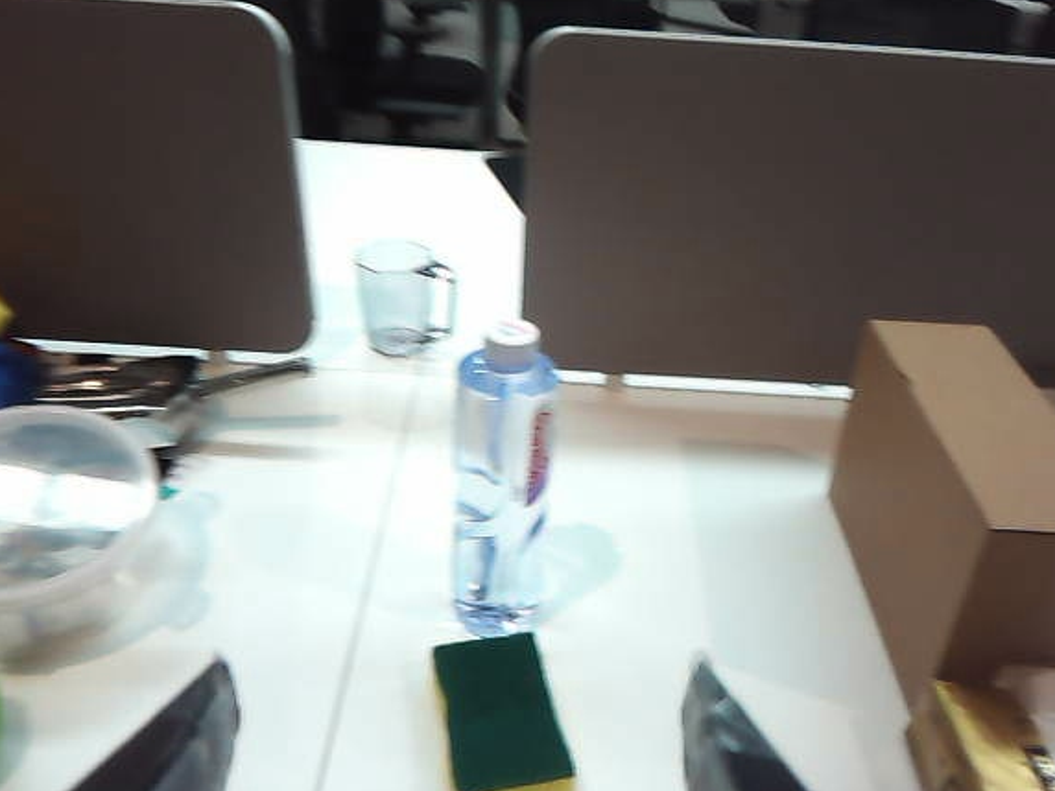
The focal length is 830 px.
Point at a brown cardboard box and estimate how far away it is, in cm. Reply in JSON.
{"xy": [972, 504], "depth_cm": 47.8}
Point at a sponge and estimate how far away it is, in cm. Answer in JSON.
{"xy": [500, 720], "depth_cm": 49.9}
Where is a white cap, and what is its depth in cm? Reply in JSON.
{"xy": [513, 338], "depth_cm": 47.7}
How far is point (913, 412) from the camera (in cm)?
56.4
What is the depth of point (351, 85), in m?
2.91
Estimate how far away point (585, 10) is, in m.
3.07
